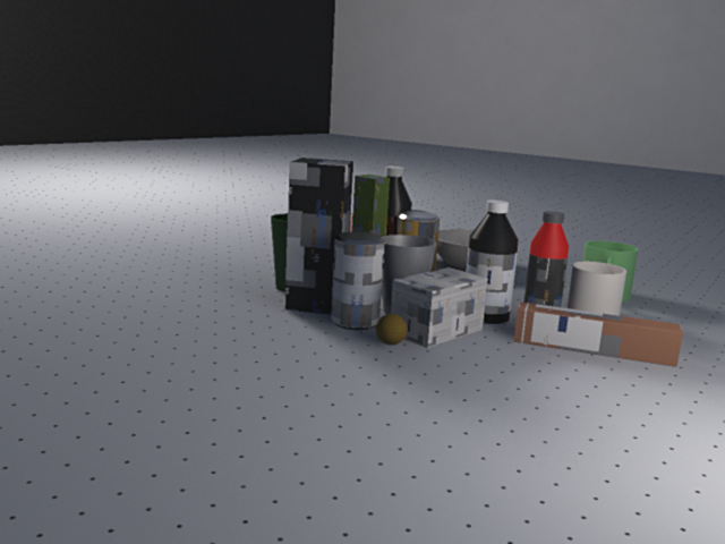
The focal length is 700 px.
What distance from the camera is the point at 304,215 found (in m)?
0.966

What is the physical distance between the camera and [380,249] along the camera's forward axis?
0.922 m

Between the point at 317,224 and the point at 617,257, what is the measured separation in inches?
19.59

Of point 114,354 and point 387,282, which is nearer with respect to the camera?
point 114,354

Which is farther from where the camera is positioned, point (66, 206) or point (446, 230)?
point (66, 206)

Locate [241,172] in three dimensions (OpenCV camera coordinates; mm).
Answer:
(-419, -344, 2444)

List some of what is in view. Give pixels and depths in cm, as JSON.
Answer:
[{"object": "mug", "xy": [596, 287], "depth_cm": 100.1}, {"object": "ball", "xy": [391, 329], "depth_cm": 87.1}, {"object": "box", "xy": [440, 305], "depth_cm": 88.6}, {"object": "bottle", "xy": [547, 262], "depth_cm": 101.1}]

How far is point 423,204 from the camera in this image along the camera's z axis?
1997 millimetres

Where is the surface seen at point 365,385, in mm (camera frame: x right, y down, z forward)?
(3, 124, 767)

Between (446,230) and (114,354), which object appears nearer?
(114,354)

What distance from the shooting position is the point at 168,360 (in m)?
0.803

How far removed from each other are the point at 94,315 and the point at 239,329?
198 mm

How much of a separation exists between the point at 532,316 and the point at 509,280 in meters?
0.089

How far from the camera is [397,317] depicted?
880 mm

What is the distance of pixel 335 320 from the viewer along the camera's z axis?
3.102ft

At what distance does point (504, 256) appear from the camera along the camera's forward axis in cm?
97.3

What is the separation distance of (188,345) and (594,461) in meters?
0.481

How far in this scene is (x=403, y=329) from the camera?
87.7 cm
